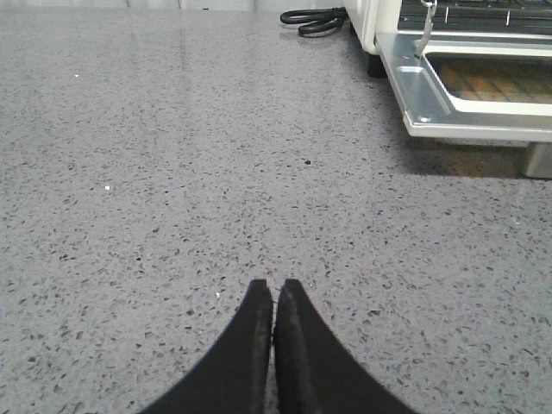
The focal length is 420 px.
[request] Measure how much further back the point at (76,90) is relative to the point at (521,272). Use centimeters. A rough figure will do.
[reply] about 17 cm
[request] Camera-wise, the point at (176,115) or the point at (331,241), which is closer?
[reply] the point at (331,241)
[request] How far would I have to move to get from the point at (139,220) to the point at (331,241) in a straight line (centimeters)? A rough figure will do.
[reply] about 10 cm
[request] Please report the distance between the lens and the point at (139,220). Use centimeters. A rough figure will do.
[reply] about 22 cm
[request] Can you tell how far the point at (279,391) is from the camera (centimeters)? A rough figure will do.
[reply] about 10 cm
